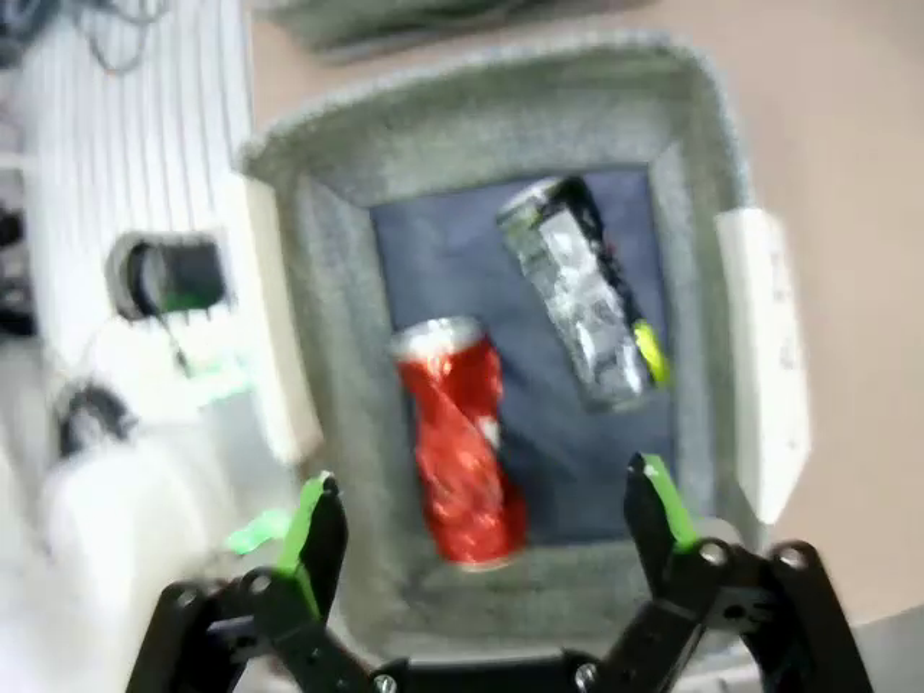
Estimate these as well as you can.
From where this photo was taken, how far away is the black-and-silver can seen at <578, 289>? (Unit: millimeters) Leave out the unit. 250
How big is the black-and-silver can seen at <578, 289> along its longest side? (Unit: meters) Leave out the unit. 0.127
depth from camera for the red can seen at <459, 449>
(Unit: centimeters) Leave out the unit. 27.2
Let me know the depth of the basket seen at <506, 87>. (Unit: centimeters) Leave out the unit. 22.1
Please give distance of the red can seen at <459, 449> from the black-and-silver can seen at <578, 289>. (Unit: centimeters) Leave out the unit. 10.2
